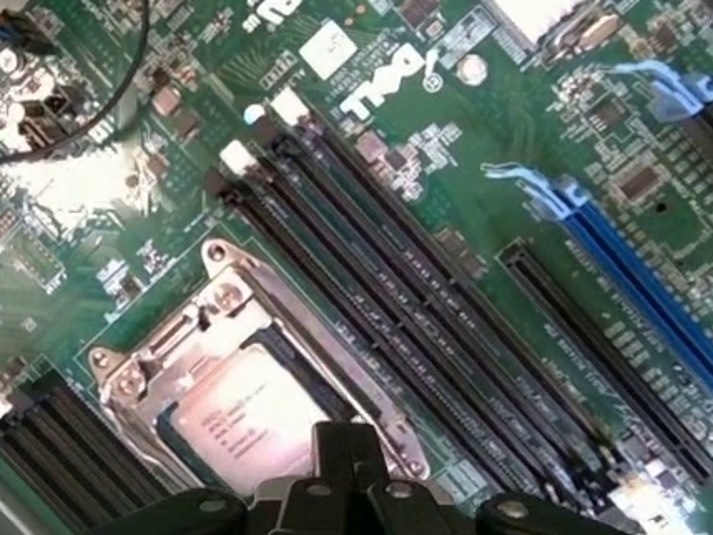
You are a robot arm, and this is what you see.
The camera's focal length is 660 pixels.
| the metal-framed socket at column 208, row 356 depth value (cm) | 20.4 |
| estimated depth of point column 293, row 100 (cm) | 17.5 |
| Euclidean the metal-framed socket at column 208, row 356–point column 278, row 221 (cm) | 4.8 |
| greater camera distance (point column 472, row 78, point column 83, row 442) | point column 83, row 442 |
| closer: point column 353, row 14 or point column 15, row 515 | point column 353, row 14 |
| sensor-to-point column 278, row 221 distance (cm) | 19.8 |
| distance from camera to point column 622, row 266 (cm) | 18.9 |
